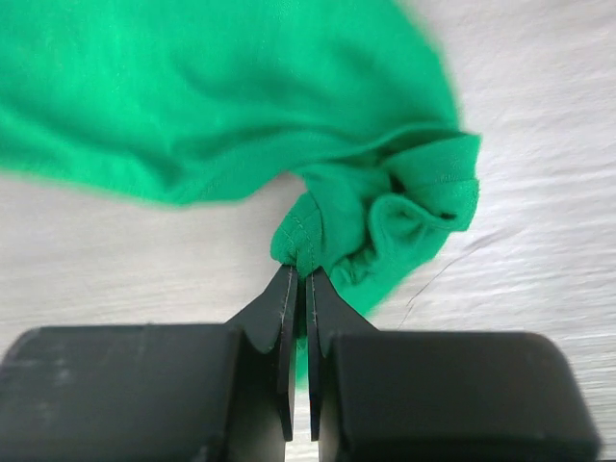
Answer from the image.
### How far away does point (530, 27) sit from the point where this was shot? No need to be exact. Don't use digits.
Twenty-two centimetres.

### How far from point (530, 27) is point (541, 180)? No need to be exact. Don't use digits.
Nine centimetres.

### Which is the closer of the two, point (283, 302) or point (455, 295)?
Point (283, 302).

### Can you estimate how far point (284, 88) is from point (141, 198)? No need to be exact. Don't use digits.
Twelve centimetres.

